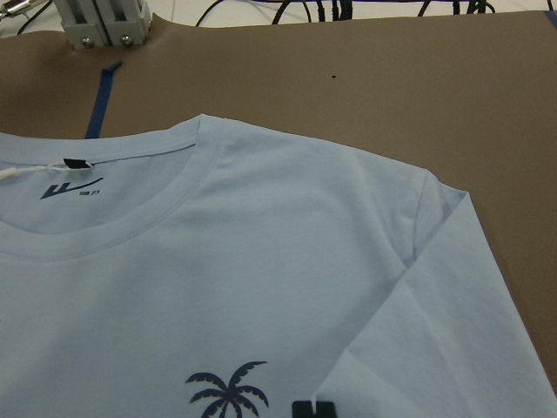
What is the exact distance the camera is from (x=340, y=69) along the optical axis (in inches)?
13.27

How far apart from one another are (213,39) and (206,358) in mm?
276

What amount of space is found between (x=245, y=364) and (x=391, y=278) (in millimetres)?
94

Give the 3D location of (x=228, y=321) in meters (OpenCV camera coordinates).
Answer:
(-0.028, 0.062, 0.218)

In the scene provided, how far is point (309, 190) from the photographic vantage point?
0.267 meters

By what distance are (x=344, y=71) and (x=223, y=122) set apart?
11.3 centimetres

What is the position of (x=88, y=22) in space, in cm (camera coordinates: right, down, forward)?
(-15.7, -15.2, 32.9)

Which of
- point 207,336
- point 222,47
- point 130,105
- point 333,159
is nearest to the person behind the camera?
point 207,336

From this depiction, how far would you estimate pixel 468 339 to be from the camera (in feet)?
0.694

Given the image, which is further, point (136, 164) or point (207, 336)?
point (136, 164)

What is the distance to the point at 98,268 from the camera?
0.236m

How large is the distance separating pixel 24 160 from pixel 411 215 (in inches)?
10.53

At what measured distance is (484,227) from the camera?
0.818 ft

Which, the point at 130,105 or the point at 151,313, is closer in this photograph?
the point at 151,313

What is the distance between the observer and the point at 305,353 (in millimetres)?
208

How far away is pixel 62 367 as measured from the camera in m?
0.205

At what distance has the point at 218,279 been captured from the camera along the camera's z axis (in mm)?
232

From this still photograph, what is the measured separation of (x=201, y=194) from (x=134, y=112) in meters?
0.098

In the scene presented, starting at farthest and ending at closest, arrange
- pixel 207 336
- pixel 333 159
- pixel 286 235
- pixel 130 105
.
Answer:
pixel 130 105 → pixel 333 159 → pixel 286 235 → pixel 207 336

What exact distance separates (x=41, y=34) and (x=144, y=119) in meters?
0.155

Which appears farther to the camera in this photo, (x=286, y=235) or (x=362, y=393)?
(x=286, y=235)

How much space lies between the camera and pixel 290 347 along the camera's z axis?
210 mm

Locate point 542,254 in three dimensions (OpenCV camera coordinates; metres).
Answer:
(0.156, 0.028, 0.239)
